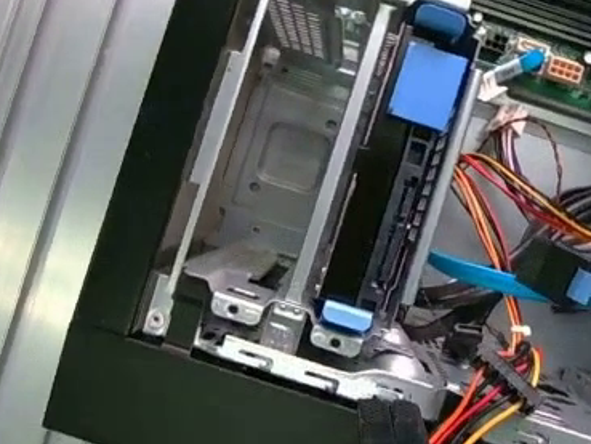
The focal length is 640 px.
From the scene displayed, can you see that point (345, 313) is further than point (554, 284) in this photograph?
Yes

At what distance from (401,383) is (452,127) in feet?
0.293

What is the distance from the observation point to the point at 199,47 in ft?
0.652

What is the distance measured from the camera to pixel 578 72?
329 mm

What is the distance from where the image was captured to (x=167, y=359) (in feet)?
0.671

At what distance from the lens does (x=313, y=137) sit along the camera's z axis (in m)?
0.367

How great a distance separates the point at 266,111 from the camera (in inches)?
14.50

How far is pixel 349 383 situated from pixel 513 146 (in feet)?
0.612

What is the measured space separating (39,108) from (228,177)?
0.121 m

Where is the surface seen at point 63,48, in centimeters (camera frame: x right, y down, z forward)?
(-13.7, -10.3, 38.0)

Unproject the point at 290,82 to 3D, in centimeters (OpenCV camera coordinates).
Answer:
(-0.3, -8.1, 36.6)

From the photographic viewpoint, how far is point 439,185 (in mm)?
221

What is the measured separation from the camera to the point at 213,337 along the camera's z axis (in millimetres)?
213

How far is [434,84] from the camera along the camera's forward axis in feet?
0.687

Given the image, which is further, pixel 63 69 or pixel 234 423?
pixel 63 69

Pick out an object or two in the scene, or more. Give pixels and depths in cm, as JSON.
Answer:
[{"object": "power connector", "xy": [514, 377], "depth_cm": 19.6}, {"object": "drive cage", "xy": [244, 149], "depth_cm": 37.0}, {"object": "disk", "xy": [373, 209], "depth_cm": 21.7}]

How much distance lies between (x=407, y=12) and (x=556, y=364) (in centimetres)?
24.3

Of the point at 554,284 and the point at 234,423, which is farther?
the point at 234,423
